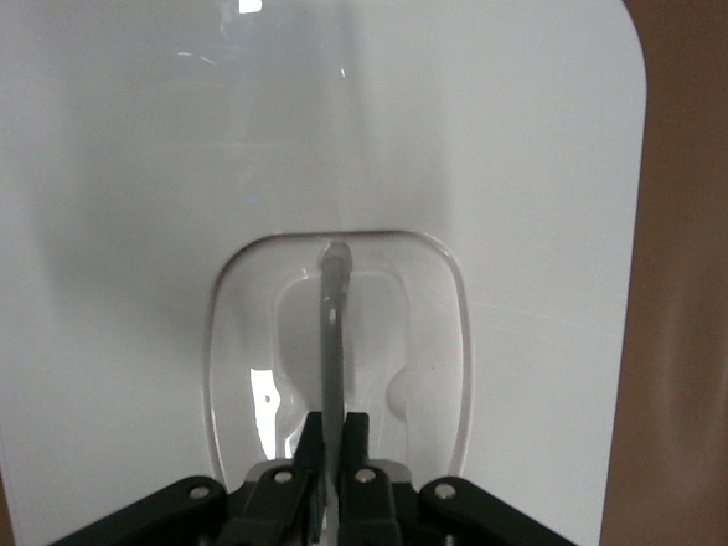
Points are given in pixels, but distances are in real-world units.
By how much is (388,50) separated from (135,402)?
0.176 meters

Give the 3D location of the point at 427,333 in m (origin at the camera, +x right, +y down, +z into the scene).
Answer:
(0.028, 0.027, 0.215)

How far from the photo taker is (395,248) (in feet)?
0.678

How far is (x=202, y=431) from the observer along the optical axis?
0.681ft

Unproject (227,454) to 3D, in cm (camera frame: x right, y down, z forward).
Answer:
(-5.9, 7.9, 20.8)

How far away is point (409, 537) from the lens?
10.6cm

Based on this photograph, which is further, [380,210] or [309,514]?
[380,210]

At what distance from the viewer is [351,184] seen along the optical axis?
0.195 m

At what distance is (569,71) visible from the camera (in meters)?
0.191

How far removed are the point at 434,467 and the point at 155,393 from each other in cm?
12.9

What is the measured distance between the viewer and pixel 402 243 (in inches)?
8.16

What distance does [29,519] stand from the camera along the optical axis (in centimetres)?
19.2

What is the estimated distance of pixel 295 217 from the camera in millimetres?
197

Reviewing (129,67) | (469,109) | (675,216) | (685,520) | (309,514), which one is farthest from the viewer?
(685,520)

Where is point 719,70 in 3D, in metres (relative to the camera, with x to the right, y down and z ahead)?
(0.286, -0.163, 0.383)

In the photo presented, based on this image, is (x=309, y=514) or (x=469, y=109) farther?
(x=469, y=109)

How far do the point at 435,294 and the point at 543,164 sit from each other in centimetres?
7.3

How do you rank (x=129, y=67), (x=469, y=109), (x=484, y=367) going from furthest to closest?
(x=484, y=367) > (x=469, y=109) > (x=129, y=67)

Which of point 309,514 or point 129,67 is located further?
point 129,67

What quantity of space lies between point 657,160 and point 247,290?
0.371 metres

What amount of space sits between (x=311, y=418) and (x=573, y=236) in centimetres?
14.3

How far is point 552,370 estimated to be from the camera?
23.0cm

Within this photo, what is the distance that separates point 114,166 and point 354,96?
0.312 ft
